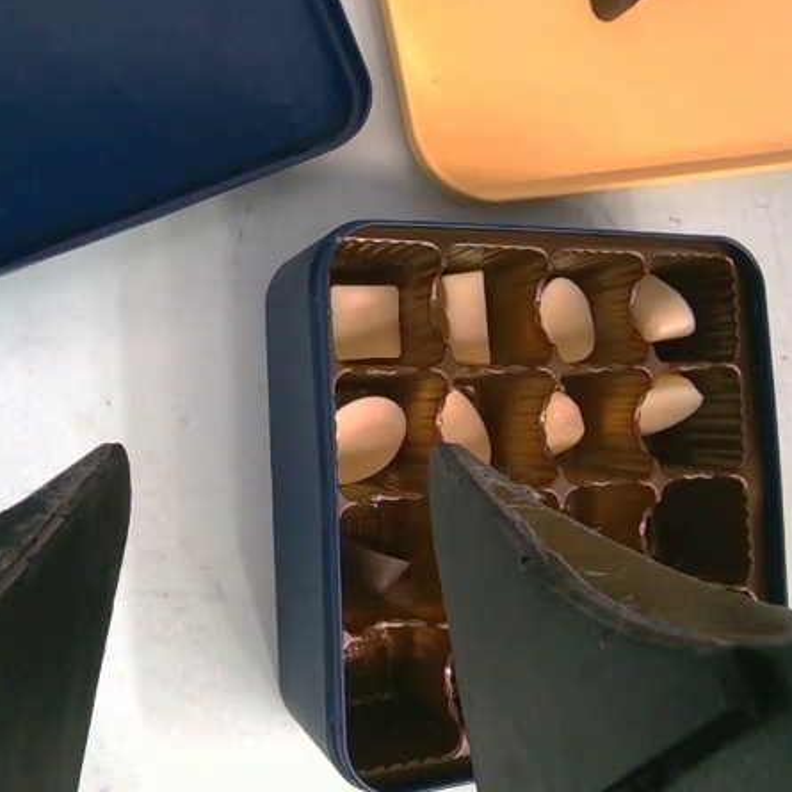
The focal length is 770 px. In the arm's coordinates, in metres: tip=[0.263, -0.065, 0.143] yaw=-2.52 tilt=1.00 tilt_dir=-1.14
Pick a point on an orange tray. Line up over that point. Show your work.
Orange tray: at (759, 72)
Where the gripper would land: (177, 447)
Error right in the image ≈ 0.285 m
Error up in the image ≈ 0.182 m
Image right, in the arm's axes = (cos(yaw), sin(yaw)) = (cos(-2.52), sin(-2.52)) = (-0.813, -0.582)
Image up, in the arm's axes = (-sin(yaw), cos(yaw)) = (0.582, -0.813)
Move = error right × image right + error up × image up = 0.285 × (-0.813, -0.582) + 0.182 × (0.582, -0.813) = (-0.126, -0.314) m
New position = tip + move = (0.263, -0.065) + (-0.126, -0.314) = (0.137, -0.379) m
Length of the move = √((-0.126)² + (-0.314)²) = 0.338 m
Already lined up (within 0.02 m)? 0.338 ≥ 0.02, so no
